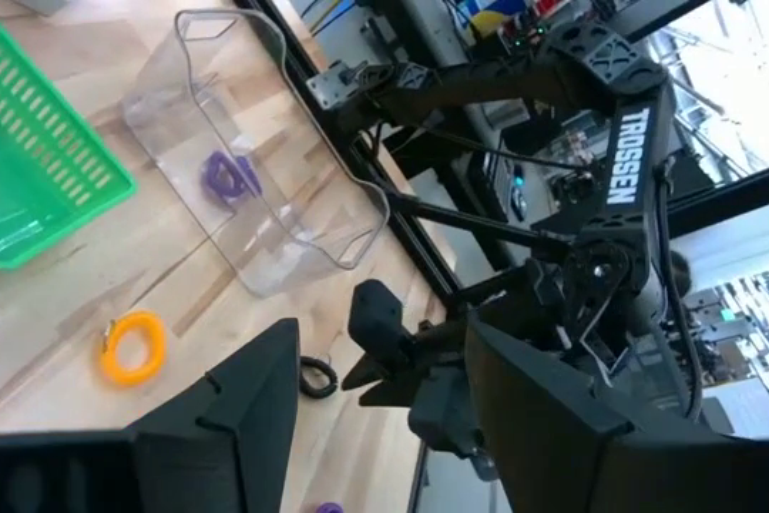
Trimming the picture from its right side, which would disappear sooner: the black spring keychain at (316, 364) or the orange keychain at (138, 319)?
A. the black spring keychain
B. the orange keychain
A.
Suppose a straight sweep across the picture passes the black spring keychain at (316, 364) and then the orange keychain at (138, 319). Does it end on the left or right side?
A. left
B. right
A.
